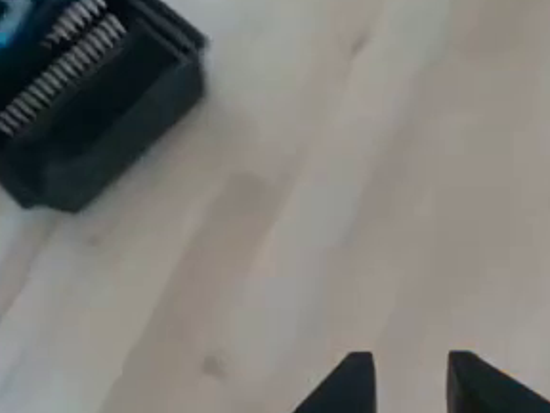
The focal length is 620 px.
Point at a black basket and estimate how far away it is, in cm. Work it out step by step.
Position in the image: (58, 111)
Opposite edges: (26, 29), (140, 155)
Size in pixels = sqrt((140 - 26)^2 + (155 - 29)^2) = 170 px
Real size: about 12.0 cm
Depth = focal length * real size / size in pixels = 620 * 12.0 / 170 = 43.8 cm
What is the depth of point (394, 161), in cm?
41.4
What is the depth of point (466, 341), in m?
0.37
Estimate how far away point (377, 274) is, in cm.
39.1
